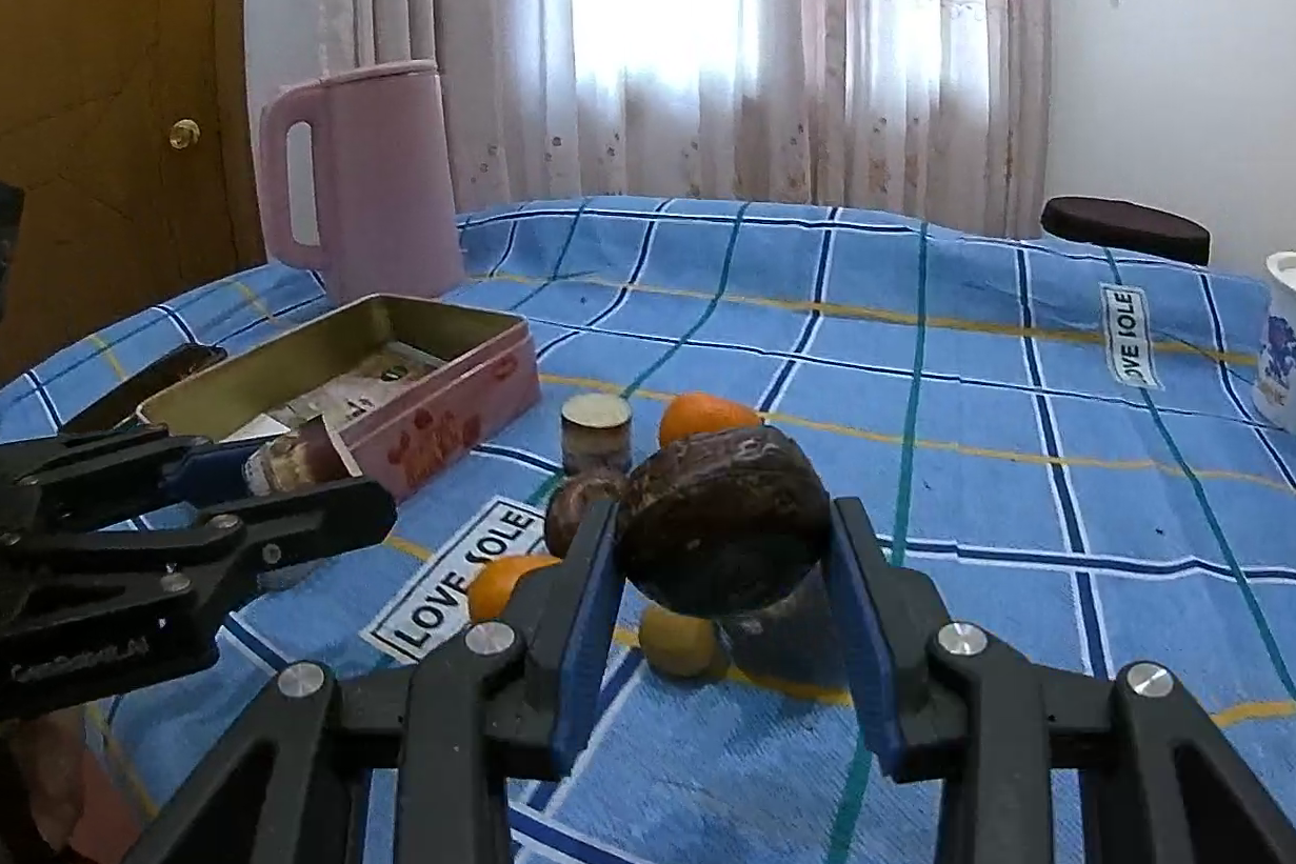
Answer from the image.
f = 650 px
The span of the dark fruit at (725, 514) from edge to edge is 3.7 cm.
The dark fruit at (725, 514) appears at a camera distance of 10.0 cm.
